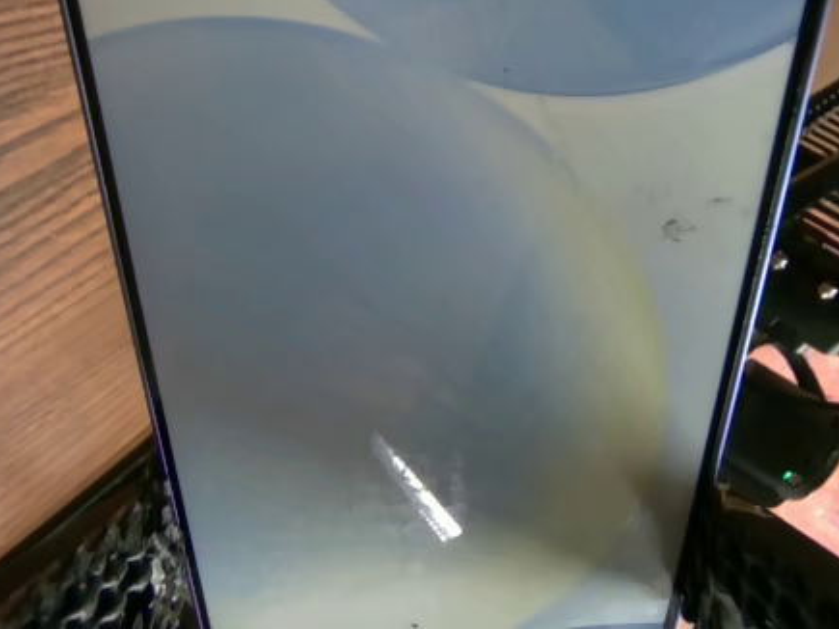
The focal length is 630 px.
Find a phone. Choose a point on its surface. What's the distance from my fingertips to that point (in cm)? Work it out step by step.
Where the fingertips would meet: pixel (436, 504), depth ≈ 9.5 cm
Phone: pixel (444, 134), depth ≈ 6.7 cm
Forward = object depth - fingertip depth = 6.7 - 9.5 = -2.8 cm
Right of the fingertips ≈ 0.1 cm
Down from the fingertips ≈ -5.0 cm
Distance = √(forward² + right² + down²) = √((-2.8)² + 0.1² + (-5.0)²) = 5.7 cm
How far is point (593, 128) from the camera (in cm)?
6.7
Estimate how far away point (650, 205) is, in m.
0.070
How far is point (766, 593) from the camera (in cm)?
7.2
